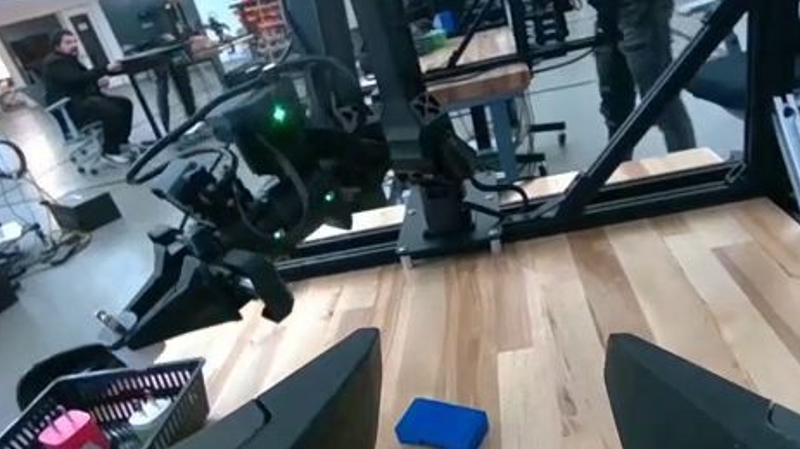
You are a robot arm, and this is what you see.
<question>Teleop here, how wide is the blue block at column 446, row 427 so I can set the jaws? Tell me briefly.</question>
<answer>It measures about 34 millimetres.</answer>
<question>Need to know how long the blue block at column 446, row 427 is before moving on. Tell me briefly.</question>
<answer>It comes to about 62 millimetres.</answer>
